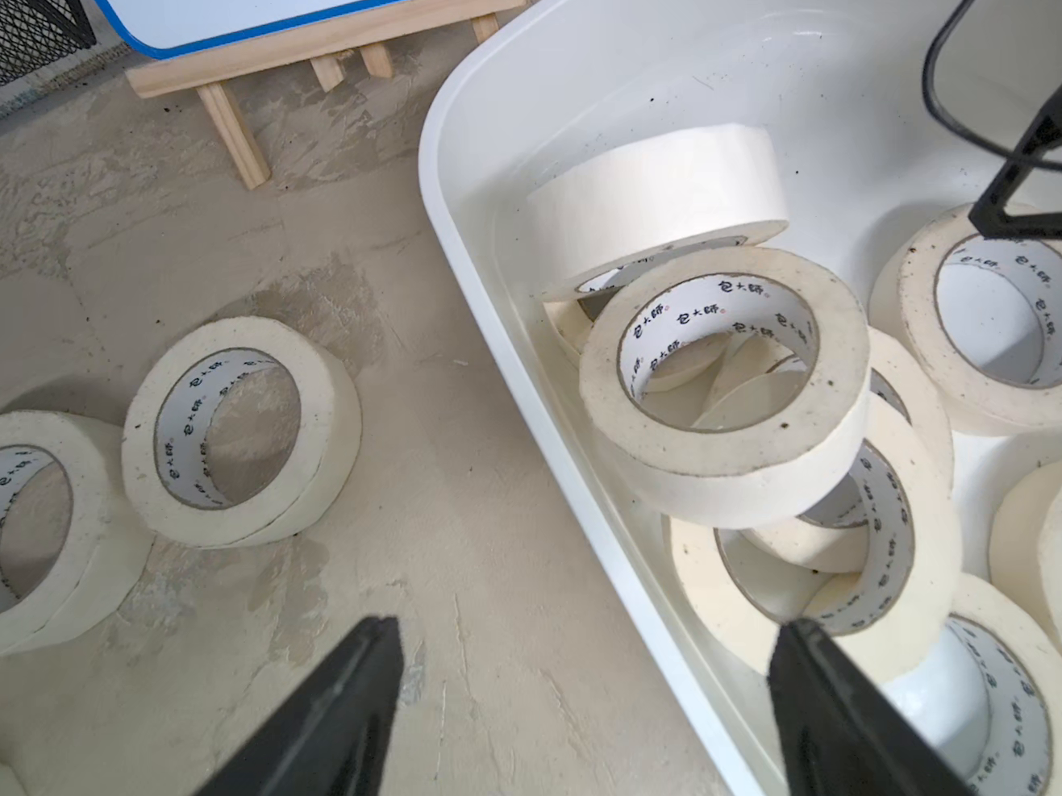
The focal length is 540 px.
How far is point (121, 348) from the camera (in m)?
0.337
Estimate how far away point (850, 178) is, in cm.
33.9
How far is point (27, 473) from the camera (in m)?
0.315
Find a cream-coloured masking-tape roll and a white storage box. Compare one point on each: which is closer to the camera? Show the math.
Cream-coloured masking-tape roll: at (183, 505), depth ~ 27.4 cm
White storage box: at (769, 14), depth ~ 33.3 cm
Comparison: 27.4 < 33.3
Closer to the camera: cream-coloured masking-tape roll
